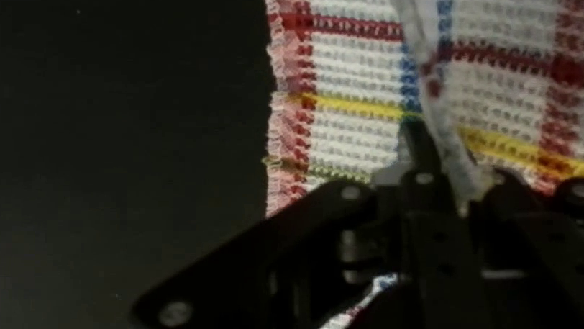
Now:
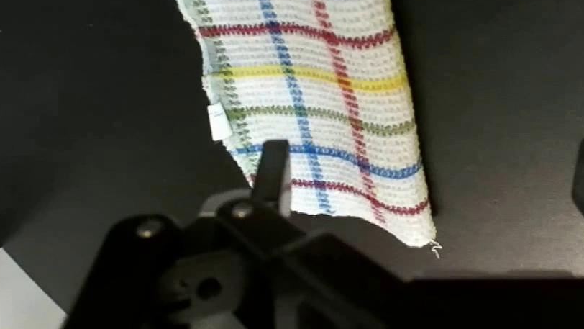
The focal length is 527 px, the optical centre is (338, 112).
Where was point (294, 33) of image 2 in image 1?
[476, 62]
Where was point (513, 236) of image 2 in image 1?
out of view
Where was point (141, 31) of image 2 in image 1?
[167, 22]
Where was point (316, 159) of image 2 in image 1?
hidden
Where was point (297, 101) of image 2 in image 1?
hidden
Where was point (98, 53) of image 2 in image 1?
[71, 52]
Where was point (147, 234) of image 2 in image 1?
on the gripper
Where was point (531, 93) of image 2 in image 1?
out of view
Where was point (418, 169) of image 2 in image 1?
out of view
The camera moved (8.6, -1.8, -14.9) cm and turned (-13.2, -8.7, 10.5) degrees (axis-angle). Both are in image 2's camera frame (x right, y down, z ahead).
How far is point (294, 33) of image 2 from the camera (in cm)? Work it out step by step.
Same point in image 1: (476, 62)
Lens distortion: small
Without the rotation = (476, 62) rotated by (13.2, 8.7, -10.5) degrees = (552, -107)
Disparity in x = 552 - 294 = 258 px
Pixels from centre = 552 - 338 = 214 px
Depth = (focal length * move right - pixels from centre * move ahead) / disparity = (527 * 8.6 - 214 * (-14.9)) / 258 = (4532.2 - (-3188.6)) / 258 = 7720.8 / 258 = 29.9 cm
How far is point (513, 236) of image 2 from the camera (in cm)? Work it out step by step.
Same point in image 1: out of view, so can't triangulate
Depth by eye: about 31.7 cm
